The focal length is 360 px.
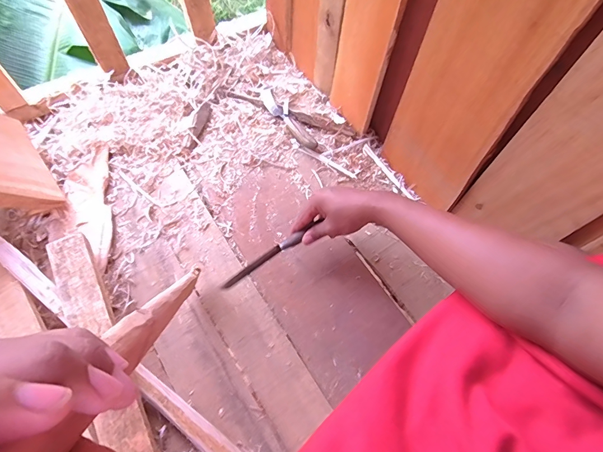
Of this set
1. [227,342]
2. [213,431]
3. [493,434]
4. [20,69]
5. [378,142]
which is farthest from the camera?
[20,69]

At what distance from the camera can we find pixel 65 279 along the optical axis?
518 mm

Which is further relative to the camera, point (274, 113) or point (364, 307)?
point (274, 113)

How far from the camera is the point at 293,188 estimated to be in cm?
68.9

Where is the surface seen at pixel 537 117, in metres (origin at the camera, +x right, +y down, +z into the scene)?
(0.269, -0.124, 0.413)

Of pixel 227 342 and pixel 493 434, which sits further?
pixel 227 342

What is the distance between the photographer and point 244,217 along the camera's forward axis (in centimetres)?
65.9

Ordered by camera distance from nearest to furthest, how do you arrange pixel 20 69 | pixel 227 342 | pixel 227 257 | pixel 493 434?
pixel 493 434 < pixel 227 342 < pixel 227 257 < pixel 20 69

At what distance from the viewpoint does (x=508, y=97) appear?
0.434 meters

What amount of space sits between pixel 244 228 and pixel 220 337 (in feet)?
0.625

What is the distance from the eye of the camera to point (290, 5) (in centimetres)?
73.0

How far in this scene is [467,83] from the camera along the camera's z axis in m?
0.471

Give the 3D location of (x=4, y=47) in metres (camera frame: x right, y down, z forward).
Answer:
(-1.070, -0.643, 1.306)

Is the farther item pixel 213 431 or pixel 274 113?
pixel 274 113

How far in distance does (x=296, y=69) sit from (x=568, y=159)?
0.589 metres

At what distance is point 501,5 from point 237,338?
54.5 centimetres

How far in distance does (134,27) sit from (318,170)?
137.9 centimetres

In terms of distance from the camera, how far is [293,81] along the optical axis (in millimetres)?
803

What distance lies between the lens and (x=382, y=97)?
645mm

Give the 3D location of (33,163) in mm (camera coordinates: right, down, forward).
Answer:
(-468, -109, 632)

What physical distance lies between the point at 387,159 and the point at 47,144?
64.4 centimetres

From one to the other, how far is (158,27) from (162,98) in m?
1.154

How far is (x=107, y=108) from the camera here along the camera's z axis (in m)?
0.714
